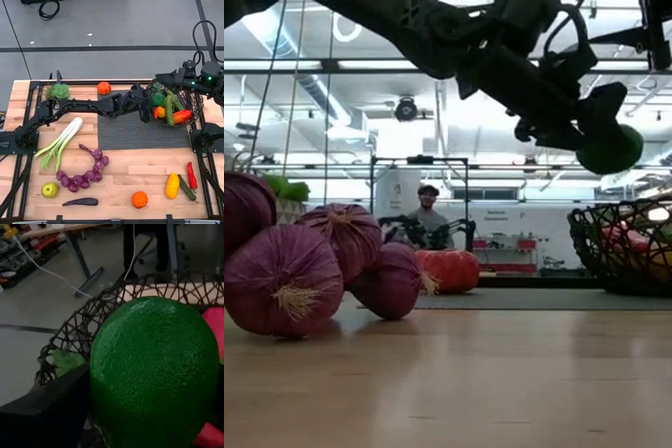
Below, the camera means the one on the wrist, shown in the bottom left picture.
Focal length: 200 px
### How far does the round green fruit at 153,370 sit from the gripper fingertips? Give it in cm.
approx. 3.1 centimetres

